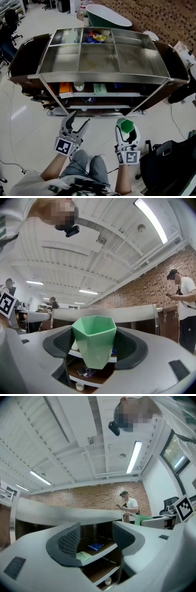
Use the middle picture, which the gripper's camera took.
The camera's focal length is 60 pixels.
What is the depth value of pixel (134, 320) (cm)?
Its depth is about 26.3 cm.
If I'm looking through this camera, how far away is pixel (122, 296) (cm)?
The camera is 271.0 cm from pixel (122, 296).
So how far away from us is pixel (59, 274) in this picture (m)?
Depth: 2.411 m.
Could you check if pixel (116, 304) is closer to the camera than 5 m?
Yes.
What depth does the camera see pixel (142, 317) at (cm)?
25.6 cm or so.
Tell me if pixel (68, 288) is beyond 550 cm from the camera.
No.
